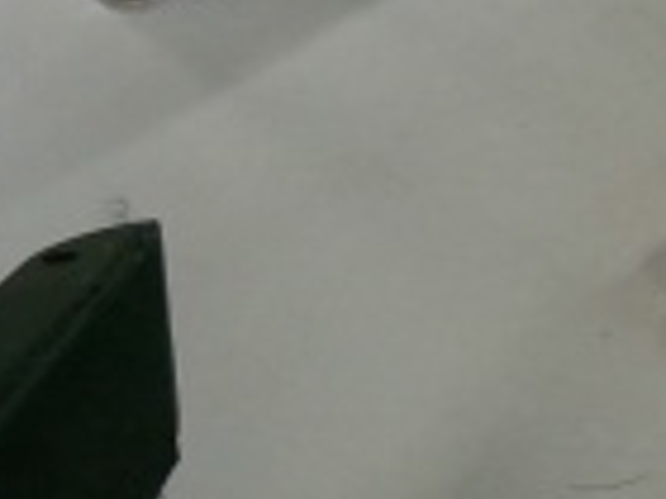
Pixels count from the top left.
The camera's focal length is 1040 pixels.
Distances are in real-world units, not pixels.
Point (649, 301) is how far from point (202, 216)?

84 mm

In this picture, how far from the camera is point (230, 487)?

162 mm

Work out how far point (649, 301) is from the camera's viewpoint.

188 mm

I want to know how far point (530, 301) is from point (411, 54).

69 mm

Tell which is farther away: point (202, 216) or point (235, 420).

point (202, 216)

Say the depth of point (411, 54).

227 mm

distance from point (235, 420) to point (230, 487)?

11 mm

